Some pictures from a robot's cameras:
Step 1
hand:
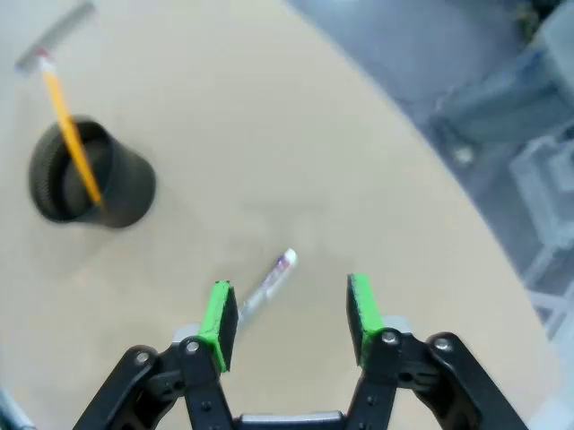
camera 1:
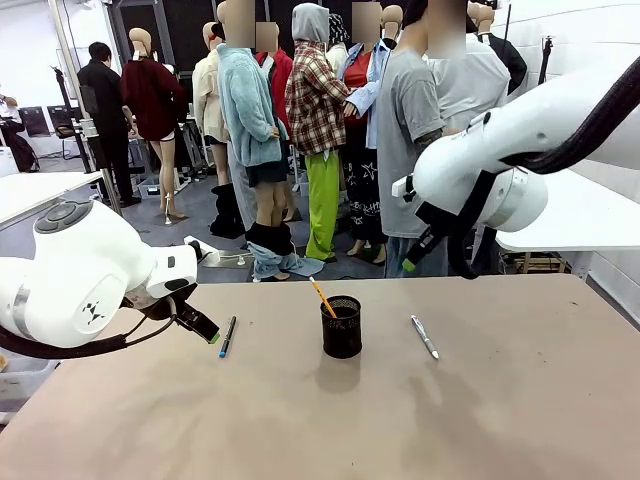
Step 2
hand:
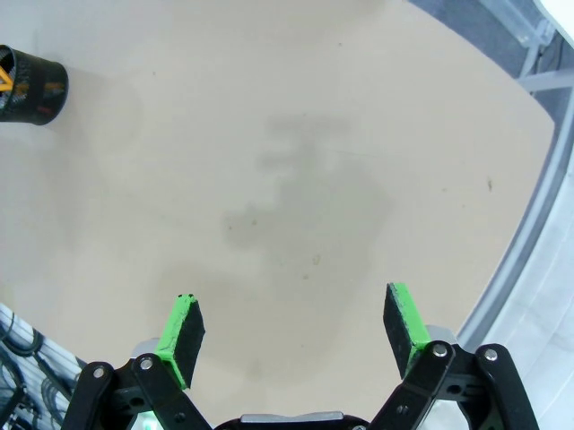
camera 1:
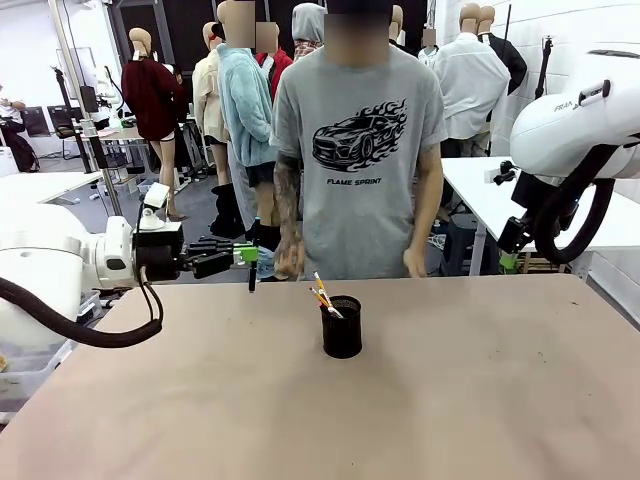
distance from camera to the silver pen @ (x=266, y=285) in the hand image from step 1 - 0.299 m
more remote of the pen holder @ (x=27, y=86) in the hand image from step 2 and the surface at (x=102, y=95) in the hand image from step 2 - the surface at (x=102, y=95) in the hand image from step 2
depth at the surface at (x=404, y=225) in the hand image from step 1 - 0.317 m
